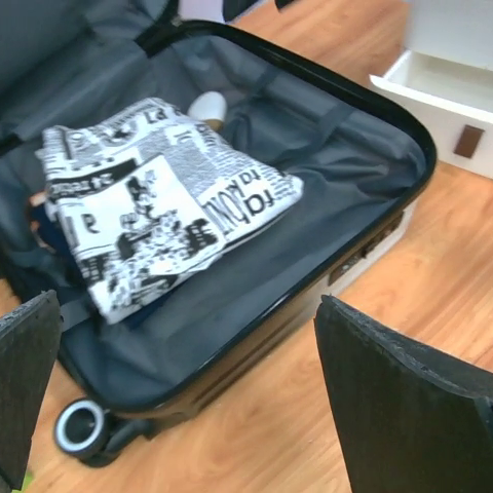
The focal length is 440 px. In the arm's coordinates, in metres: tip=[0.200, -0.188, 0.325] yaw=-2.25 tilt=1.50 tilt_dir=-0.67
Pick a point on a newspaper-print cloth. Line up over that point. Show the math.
Newspaper-print cloth: at (160, 197)
Going straight down, the gripper lands at: (268, 465)
Error right in the picture ~ -0.082 m
Error up in the picture ~ 0.248 m
Picture right, in the arm's axes = (cos(yaw), sin(yaw)) = (cos(-2.25), sin(-2.25)) = (-0.628, -0.778)
Picture up, in the arm's axes = (-sin(yaw), cos(yaw)) = (0.778, -0.628)
Move = error right * picture right + error up * picture up = -0.082 * (-0.628, -0.778) + 0.248 * (0.778, -0.628) = (0.244, -0.092) m
Goal = tip + move = (0.200, -0.188) + (0.244, -0.092) = (0.444, -0.280) m
Length of the move = sqrt(0.244**2 + (-0.092)**2) = 0.261 m
Lined up already (within 0.02 m)? 0.261 >= 0.02, so no
